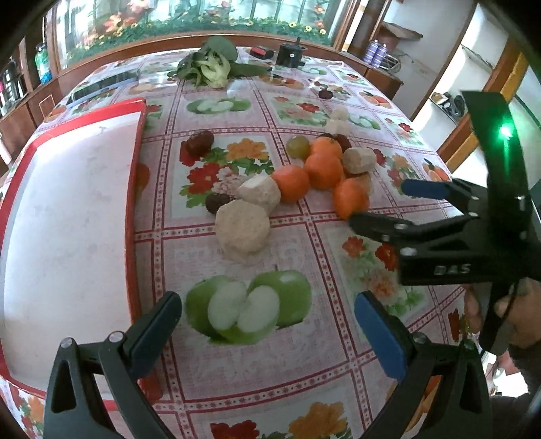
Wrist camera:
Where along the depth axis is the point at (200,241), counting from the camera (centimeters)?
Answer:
14.5 centimeters
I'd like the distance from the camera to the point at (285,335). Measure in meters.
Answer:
0.125 meters
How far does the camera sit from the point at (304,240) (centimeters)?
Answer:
16.3 centimeters
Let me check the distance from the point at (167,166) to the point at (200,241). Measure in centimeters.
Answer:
8.7 centimeters
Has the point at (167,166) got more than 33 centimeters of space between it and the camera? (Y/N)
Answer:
N
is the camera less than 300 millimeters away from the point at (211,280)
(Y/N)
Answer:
Y
